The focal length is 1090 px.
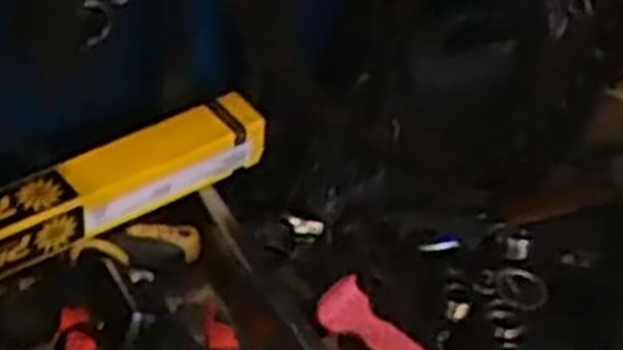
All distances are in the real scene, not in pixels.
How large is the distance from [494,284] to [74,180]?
36.4 cm

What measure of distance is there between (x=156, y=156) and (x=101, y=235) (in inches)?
2.72

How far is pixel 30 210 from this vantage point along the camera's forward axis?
0.723 m

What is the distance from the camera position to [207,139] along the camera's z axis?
0.794 m

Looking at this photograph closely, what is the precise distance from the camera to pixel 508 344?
84.5 centimetres

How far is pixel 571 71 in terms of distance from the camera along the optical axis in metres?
0.428

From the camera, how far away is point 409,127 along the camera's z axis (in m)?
0.522

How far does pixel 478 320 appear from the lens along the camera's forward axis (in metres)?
0.862

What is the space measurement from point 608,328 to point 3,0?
0.520 meters

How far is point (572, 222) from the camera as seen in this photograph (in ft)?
3.087

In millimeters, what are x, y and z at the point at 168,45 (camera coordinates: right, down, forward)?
(-102, -92, 782)

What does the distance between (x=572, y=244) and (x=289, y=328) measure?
321mm

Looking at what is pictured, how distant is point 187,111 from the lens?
811mm

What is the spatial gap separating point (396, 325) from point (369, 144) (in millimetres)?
316

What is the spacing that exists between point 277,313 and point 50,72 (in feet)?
0.719

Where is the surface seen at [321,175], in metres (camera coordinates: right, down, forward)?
(0.005, 0.001, 0.600)

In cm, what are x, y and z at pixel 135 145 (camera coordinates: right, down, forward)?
(-12.5, -2.1, 76.8)

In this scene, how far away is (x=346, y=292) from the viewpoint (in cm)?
83.6
